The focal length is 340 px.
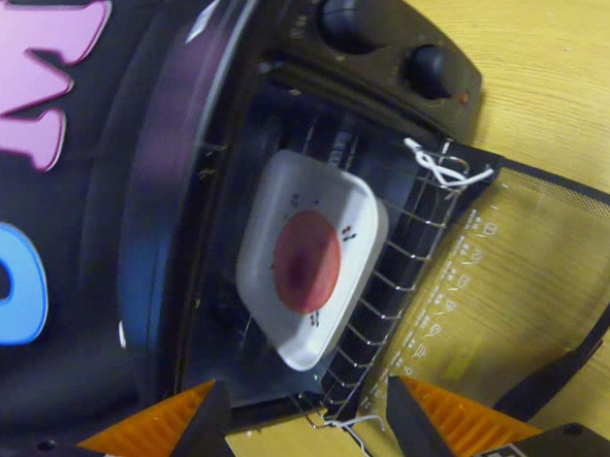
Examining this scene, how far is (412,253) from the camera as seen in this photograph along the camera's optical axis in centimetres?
20.3

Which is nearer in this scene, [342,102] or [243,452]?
[342,102]

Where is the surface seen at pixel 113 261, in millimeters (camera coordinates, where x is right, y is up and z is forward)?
(-350, -64, 544)

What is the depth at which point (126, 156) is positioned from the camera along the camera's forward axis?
510 millimetres

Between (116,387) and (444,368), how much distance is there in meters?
0.694

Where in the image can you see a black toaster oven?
(299,100)

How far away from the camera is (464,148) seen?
0.662 feet

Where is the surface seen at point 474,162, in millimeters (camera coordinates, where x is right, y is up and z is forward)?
(108, 50, 194)

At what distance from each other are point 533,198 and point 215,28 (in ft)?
0.744

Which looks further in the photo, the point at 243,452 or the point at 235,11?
the point at 243,452

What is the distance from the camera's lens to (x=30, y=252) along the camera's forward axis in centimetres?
44.4

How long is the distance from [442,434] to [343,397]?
17.1 cm

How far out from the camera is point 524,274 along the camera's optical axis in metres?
0.197

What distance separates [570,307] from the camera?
0.546 ft

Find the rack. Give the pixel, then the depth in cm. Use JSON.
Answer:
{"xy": [403, 245], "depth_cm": 20.8}

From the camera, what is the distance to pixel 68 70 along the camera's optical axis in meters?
0.394

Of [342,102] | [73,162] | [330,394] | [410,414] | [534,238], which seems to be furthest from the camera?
[73,162]

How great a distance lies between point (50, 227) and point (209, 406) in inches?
20.94

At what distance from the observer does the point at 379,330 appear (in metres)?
0.217
